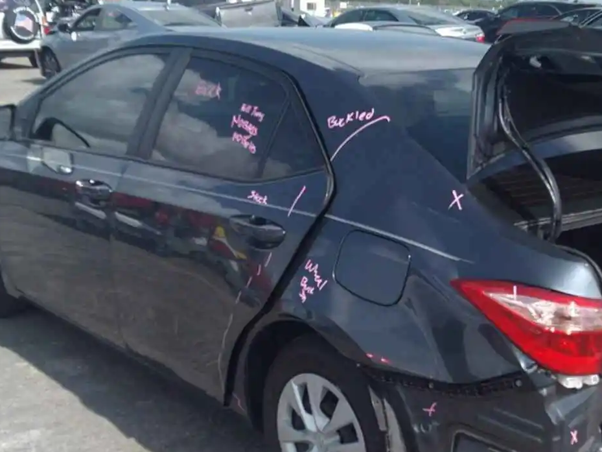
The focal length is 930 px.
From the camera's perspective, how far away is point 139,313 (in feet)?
12.7

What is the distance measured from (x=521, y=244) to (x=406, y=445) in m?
0.73

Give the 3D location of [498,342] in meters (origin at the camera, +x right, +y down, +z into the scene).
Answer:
(0.55, 0.32, 2.54)

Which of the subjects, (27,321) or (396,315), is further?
(27,321)

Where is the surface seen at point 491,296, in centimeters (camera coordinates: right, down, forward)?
(53, 19, 255)

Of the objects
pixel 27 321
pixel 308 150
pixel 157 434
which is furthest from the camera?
pixel 27 321

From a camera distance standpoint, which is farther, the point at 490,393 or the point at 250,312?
the point at 250,312

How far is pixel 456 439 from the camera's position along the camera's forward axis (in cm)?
268

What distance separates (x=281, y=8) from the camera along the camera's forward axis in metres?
20.9

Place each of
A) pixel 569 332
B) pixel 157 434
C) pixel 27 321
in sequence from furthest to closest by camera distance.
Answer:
pixel 27 321 → pixel 157 434 → pixel 569 332

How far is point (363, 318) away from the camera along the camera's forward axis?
281cm

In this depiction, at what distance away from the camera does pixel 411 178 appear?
113 inches

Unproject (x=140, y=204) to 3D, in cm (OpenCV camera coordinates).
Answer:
(-63, -8, 375)

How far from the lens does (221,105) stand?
3.58 meters

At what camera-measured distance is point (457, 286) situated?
2.61 meters

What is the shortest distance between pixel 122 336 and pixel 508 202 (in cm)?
198

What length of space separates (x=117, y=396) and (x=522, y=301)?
2401mm

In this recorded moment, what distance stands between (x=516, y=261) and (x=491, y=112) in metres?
0.49

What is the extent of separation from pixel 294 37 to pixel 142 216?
93 cm

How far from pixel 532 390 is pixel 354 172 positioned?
0.92m

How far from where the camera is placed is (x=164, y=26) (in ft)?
48.5

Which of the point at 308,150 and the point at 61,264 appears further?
the point at 61,264

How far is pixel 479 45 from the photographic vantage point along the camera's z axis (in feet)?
12.9
